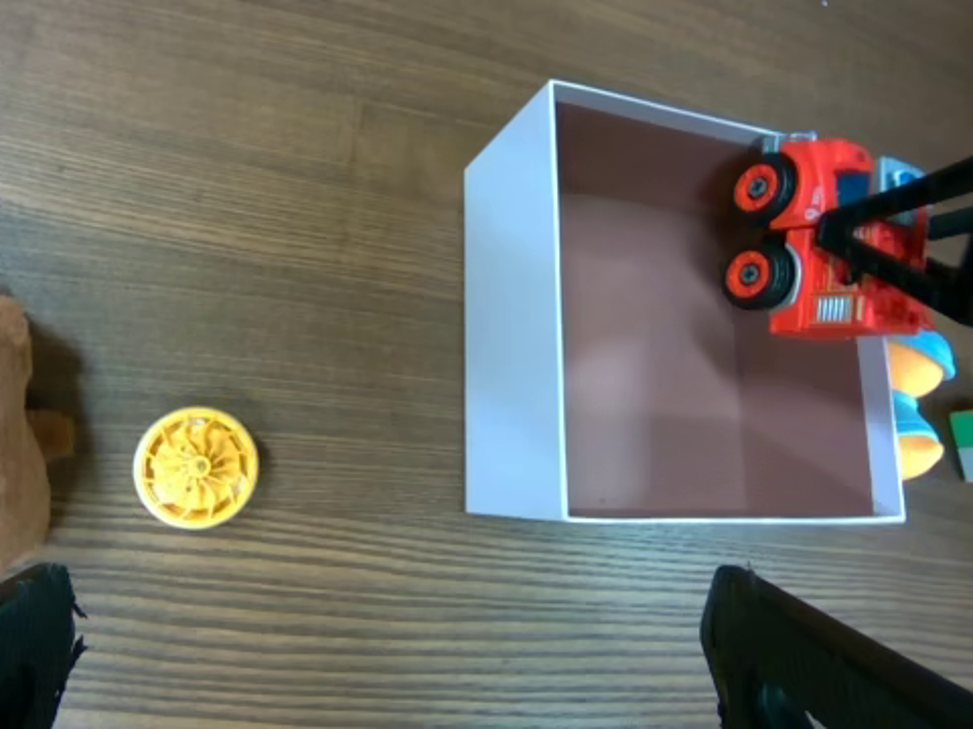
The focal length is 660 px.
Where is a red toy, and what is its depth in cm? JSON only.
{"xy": [811, 173], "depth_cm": 31.0}
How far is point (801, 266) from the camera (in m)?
0.314
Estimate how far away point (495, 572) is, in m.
0.337
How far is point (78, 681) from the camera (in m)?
0.271
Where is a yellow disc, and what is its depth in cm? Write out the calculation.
Position in the image: (195, 454)
Edge pixels: (134, 467), (258, 467)
Span in pixels = 258 - 134 = 124 px
Real span ≈ 5.0 cm
Distance = focal length · real span / span in pixels = 660 · 5.0 / 124 = 26.6 cm
